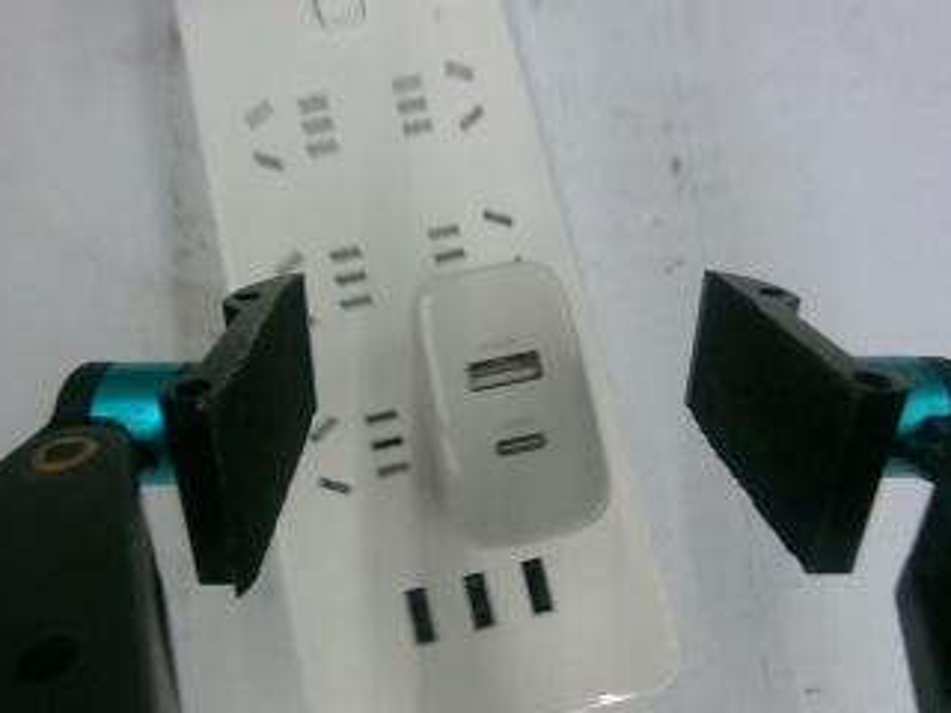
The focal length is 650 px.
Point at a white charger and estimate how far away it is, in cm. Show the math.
Position in the image: (509, 414)
Opposite edges: (477, 272), (538, 538)
Apparent size = √((538 - 477)² + (538 - 272)²) = 273 px
Real size ≈ 6.6 cm
Depth = focal length · real size / apparent size = 650 · 6.6 / 273 = 15.7 cm
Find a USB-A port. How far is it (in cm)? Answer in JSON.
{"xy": [509, 369], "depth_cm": 15.8}
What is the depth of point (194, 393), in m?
0.079
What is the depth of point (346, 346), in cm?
15.9
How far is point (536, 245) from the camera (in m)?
0.163
